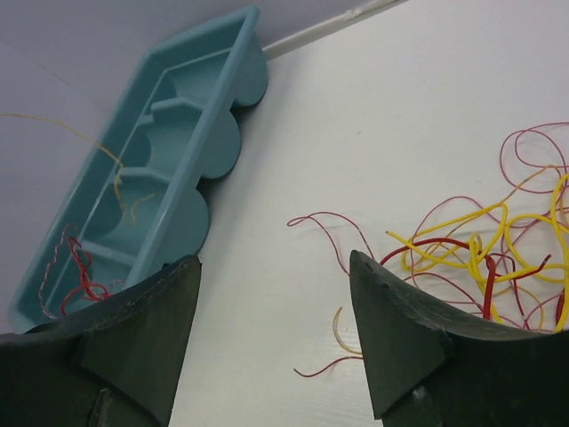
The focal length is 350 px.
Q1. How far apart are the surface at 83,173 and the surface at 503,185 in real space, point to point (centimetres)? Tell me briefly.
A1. The straight-line distance between the surface at 83,173 and the surface at 503,185 is 59.8 cm.

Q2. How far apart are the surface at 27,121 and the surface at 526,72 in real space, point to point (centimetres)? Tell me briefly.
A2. The straight-line distance between the surface at 27,121 and the surface at 526,72 is 85.3 cm.

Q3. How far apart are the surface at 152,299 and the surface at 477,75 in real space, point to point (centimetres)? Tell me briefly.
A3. The straight-line distance between the surface at 152,299 and the surface at 477,75 is 37.5 cm.

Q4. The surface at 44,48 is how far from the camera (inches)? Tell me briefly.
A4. The estimated depth of the surface at 44,48 from the camera is 26.8 in.

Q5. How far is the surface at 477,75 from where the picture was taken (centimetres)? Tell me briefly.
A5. The camera sees the surface at 477,75 at a depth of 34.6 cm.

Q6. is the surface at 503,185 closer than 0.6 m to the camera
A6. Yes

